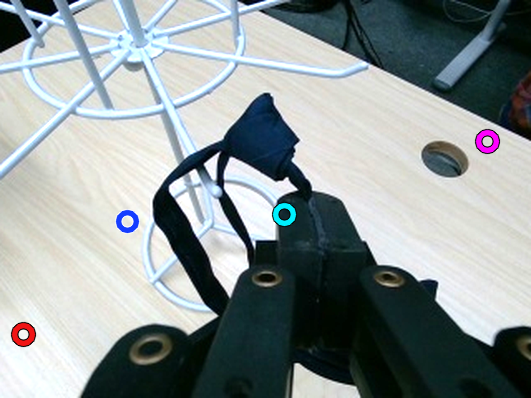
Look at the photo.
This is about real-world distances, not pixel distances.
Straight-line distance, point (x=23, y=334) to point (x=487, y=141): 49.0 cm.
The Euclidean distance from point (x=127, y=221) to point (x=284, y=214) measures 28.8 cm.
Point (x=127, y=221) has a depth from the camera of 35.5 cm.
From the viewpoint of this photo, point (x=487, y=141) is 39.3 cm away.
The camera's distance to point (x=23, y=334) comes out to 30.4 cm.
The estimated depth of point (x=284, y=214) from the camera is 10.4 cm.
